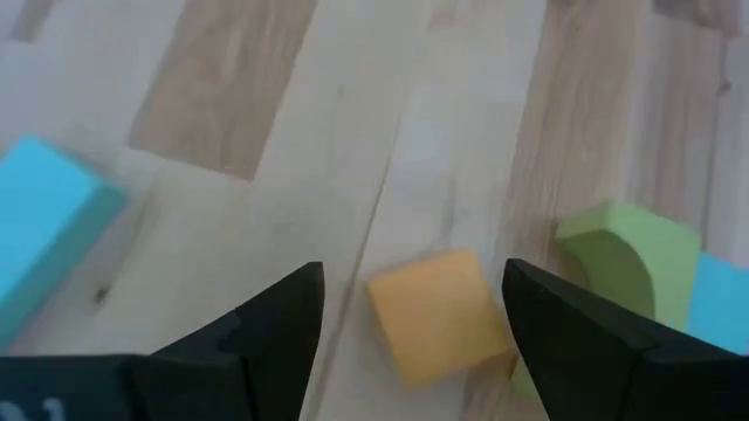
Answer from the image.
Question: If a crop box centered on the orange block at pixel (x=439, y=316) were slid until it was centered on the light blue block at pixel (x=720, y=297), would it slide left or right?
Answer: right

Question: To approach the light blue block at pixel (x=720, y=297) from its side facing away from the gripper, should you come in from the right or left, in the camera's view?
Answer: right

Question: Would a small rightward shift of the gripper, as seen by the wrist camera, take it away from or toward the light green arch block at pixel (x=627, y=263)?
Answer: toward

Question: Suppose wrapping paper unrolled sideways across the frame reached the light green arch block at pixel (x=627, y=263) first and the orange block at pixel (x=439, y=316) second. Which edge, right or left, did it start at?
Answer: right

